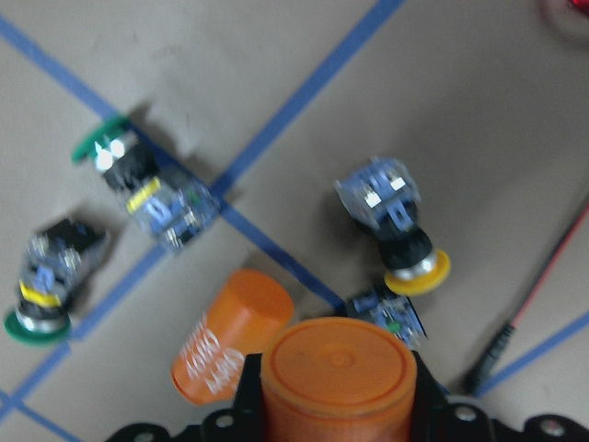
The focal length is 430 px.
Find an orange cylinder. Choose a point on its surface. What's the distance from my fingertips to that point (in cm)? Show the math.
Where the fingertips would meet: at (330, 375), depth ≈ 16.0 cm
Orange cylinder: at (338, 375), depth ≈ 12.2 cm
Forward = object depth - fingertip depth = 12.2 - 16.0 = -3.8 cm
Right of the fingertips ≈ -0.1 cm
Down from the fingertips ≈ -1.4 cm
Total distance = sqrt(forward^2 + right^2 + down^2) = sqrt((-3.8)^2 + (-0.1)^2 + (-1.4)^2) = 4.1 cm
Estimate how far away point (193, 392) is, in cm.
26.6
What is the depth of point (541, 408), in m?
0.315
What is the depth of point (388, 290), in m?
0.266
